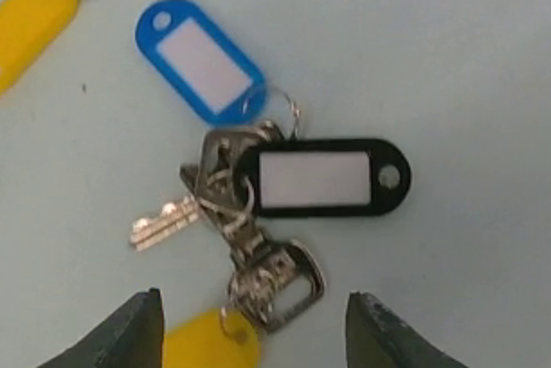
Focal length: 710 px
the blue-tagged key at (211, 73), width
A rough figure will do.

Around 0.02 m across.

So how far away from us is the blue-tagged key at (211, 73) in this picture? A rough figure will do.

0.20 m from the camera.

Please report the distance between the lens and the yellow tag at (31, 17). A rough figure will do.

I'd estimate 0.21 m.

